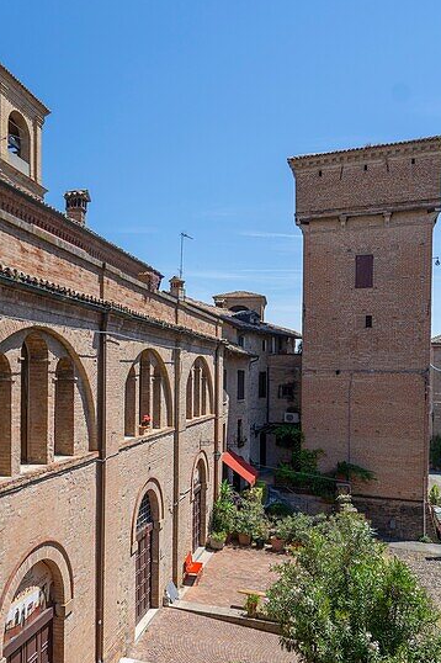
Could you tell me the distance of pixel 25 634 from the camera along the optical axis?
8.86m

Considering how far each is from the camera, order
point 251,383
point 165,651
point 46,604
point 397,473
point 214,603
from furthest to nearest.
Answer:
point 251,383, point 397,473, point 214,603, point 165,651, point 46,604

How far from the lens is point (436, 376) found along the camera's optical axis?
4934 cm

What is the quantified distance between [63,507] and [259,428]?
963 inches

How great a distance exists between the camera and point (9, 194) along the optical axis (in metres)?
13.6

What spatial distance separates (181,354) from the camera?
59.8 ft

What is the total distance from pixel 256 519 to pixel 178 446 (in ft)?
22.8

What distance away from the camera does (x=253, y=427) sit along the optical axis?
3279 cm

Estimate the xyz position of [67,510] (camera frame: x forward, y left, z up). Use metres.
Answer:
(10.11, 2.68, -3.14)

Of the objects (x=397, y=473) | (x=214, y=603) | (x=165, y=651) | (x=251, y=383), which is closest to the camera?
(x=165, y=651)

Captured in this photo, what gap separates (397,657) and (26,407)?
748 centimetres

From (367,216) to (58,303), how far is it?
69.3 ft

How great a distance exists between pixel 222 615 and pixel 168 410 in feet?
19.0

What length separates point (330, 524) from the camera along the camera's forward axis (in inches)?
595

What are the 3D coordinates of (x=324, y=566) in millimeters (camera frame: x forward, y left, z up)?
(12012, -2044, -4700)

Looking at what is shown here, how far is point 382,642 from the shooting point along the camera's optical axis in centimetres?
1060

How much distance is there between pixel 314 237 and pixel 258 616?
60.1 ft

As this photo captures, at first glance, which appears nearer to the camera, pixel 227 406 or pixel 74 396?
pixel 74 396

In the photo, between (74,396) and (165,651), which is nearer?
(74,396)

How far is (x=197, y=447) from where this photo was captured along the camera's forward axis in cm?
2055

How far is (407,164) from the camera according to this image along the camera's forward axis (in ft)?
91.4

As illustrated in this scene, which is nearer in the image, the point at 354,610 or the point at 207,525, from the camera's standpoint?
the point at 354,610

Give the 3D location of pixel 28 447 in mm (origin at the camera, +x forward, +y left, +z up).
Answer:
(9659, 3188, -1947)
